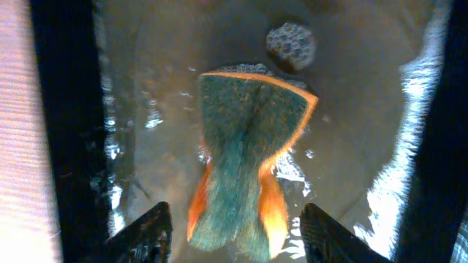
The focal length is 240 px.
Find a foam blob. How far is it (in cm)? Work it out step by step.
Pixel: (292, 44)
Endpoints: (273, 30), (314, 58)
Span in pixels = √((314 - 273)² + (58 - 30)²) = 50 px
Actual span ≈ 2.6 cm
Distance from the camera = focal length · actual span / span in pixels = 240 · 2.6 / 50 = 12.5 cm
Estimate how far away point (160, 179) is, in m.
0.148
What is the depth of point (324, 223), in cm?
7.3
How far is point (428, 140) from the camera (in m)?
0.118
